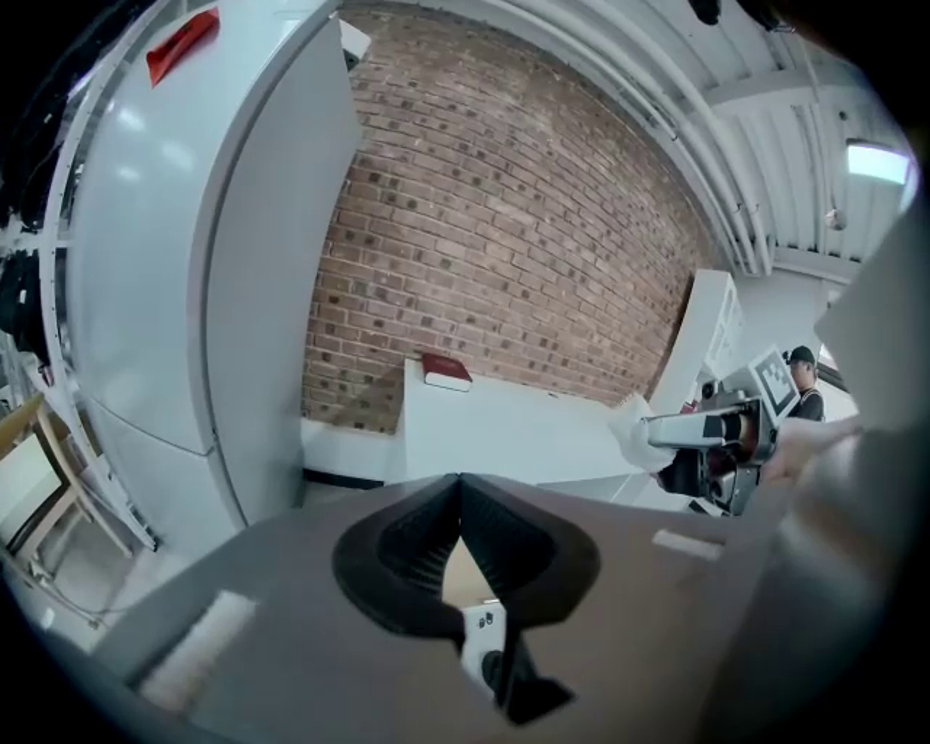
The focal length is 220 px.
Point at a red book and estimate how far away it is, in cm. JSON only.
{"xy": [441, 371], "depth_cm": 73.9}
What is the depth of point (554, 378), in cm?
110.7
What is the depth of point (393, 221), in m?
0.691
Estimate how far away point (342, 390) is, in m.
0.868
